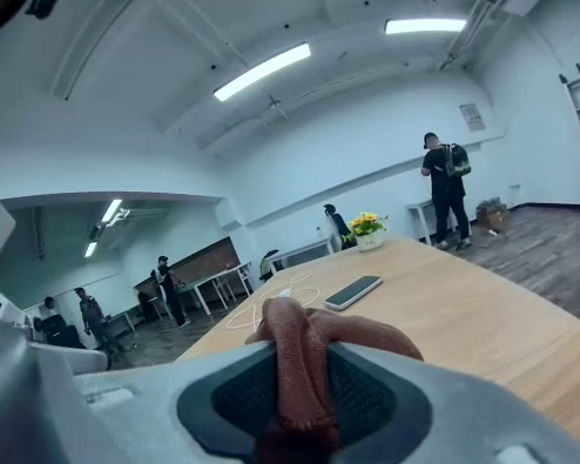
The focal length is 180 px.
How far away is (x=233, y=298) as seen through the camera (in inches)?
150.16

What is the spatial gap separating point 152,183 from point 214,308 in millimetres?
2963

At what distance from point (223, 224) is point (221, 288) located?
147.5cm

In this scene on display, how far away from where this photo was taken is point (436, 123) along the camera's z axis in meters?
2.310

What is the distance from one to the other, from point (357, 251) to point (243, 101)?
10.186 feet

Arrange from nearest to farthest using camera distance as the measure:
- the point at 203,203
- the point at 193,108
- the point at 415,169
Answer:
the point at 193,108 → the point at 415,169 → the point at 203,203

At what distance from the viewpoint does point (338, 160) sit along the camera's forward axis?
293.4 centimetres

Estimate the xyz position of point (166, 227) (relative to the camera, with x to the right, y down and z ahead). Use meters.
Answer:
(-3.239, -0.185, 4.216)

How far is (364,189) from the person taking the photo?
292.3 centimetres

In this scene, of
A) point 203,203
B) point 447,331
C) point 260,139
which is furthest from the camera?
point 203,203

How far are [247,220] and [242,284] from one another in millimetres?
1450

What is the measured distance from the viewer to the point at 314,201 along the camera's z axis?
3.229 meters

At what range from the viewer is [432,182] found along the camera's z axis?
76.50 inches

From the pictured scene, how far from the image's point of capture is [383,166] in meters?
2.722

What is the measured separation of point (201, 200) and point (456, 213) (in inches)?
156.61

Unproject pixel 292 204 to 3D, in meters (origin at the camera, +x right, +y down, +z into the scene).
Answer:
(0.052, -0.510, 3.344)

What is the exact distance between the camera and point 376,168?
2.763 meters

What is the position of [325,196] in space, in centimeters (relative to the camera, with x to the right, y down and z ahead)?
(63.9, -64.4, 315.3)

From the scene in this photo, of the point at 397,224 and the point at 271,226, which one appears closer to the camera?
the point at 397,224

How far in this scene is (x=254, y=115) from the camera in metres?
2.855

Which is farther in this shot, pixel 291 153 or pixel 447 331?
pixel 291 153

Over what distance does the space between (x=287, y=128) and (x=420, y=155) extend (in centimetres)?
240.8

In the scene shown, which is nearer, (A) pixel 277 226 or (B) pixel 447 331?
(B) pixel 447 331
